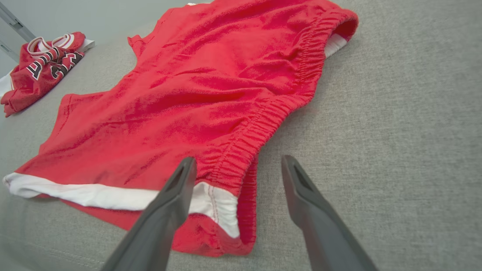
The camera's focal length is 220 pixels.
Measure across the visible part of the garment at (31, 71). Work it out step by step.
Real size ≈ 21.8 cm
Edge pixels: (1, 103), (70, 33)
Size in pixels = sqrt((70 - 1)^2 + (103 - 33)^2) = 98 px
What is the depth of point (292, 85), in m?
0.16
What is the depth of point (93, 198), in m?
0.17
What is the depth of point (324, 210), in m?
0.07
